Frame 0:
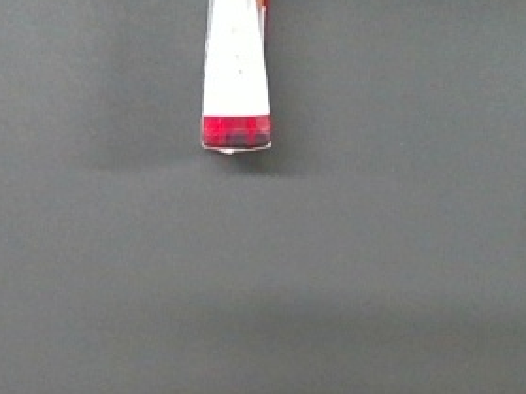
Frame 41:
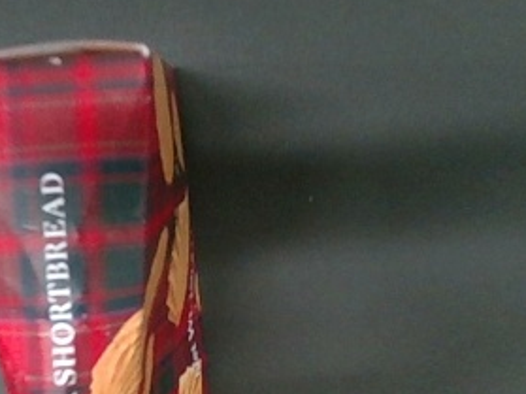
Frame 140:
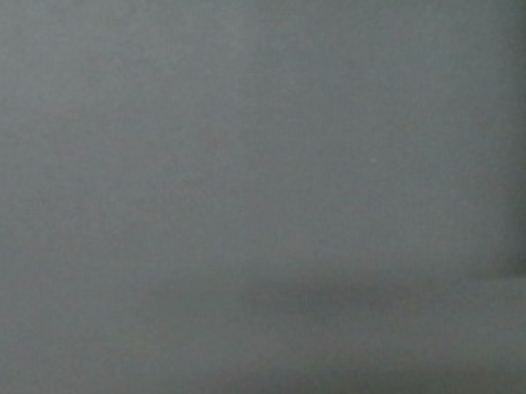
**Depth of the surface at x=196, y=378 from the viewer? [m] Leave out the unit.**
0.548

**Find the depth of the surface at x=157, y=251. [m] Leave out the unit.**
0.534

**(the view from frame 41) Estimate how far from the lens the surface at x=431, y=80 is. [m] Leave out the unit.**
0.249

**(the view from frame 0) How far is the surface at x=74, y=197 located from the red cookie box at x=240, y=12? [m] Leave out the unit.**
0.188

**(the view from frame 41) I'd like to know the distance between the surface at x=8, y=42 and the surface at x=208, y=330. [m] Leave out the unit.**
0.114

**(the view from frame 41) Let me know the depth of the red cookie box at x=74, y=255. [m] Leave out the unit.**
0.128

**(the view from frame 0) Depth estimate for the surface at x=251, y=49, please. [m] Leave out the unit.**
0.427

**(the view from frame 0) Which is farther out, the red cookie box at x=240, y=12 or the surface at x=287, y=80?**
surface at x=287, y=80

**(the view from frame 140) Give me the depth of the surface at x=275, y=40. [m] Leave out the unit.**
0.526

